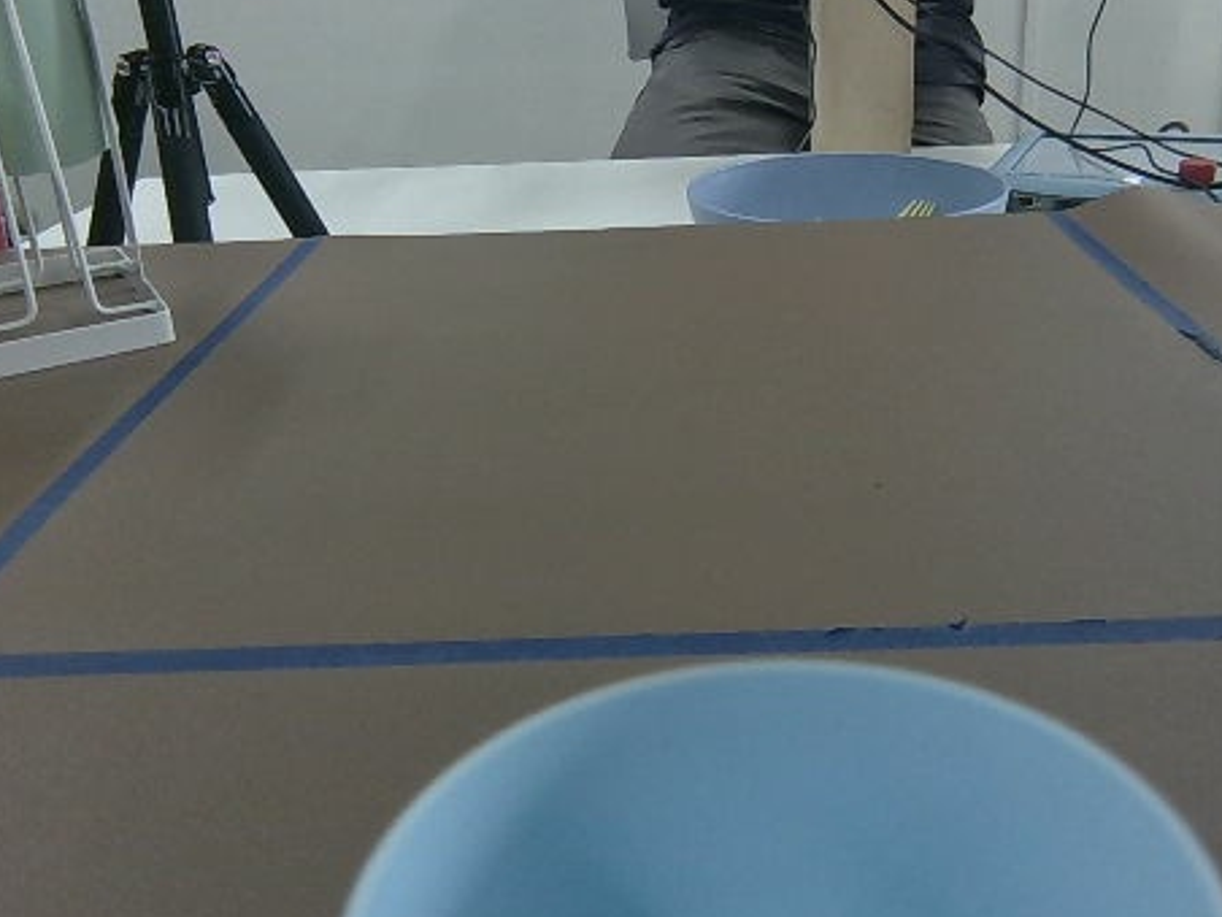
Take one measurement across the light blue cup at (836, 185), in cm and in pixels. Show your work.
Real size ≈ 19.7 cm
Edge pixels: (687, 189), (1004, 182)
Size in pixels = sqrt((1004 - 687)^2 + (189 - 182)^2) = 317 px
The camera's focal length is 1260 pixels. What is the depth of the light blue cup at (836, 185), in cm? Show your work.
Depth = focal length * real size / size in pixels = 1260 * 19.7 / 317 = 78.3 cm
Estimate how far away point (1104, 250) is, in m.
0.608
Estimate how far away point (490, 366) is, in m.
0.493
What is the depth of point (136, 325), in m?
0.524
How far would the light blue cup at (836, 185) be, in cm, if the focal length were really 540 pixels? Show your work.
Depth = focal length * real size / size in pixels = 540 * 19.7 / 317 = 33.6 cm
